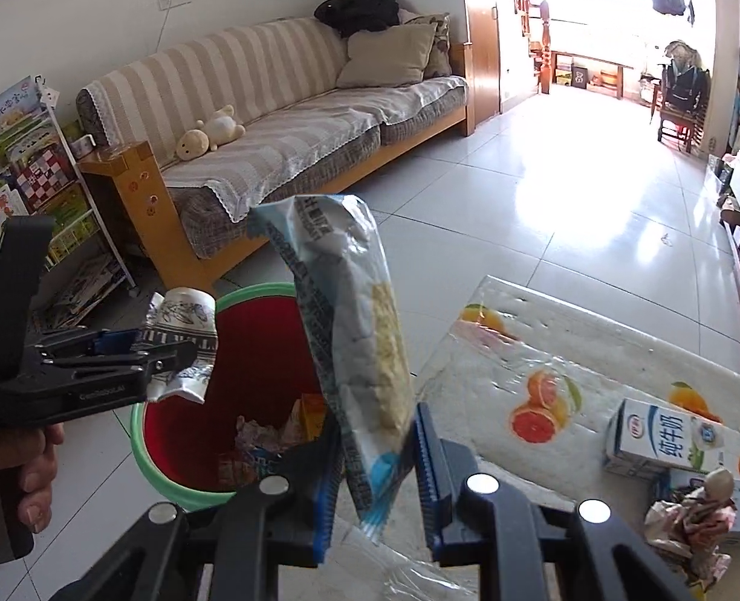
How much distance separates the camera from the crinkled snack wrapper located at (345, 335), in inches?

Around 3.7 in.

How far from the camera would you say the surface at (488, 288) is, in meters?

Around 0.399 m.

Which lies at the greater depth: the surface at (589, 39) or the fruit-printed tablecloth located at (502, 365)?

The surface at (589, 39).

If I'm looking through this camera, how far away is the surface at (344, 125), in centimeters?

Around 119.2 cm.

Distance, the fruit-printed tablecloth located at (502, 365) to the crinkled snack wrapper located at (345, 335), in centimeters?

Around 26.5 cm.

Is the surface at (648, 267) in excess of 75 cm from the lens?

Yes.

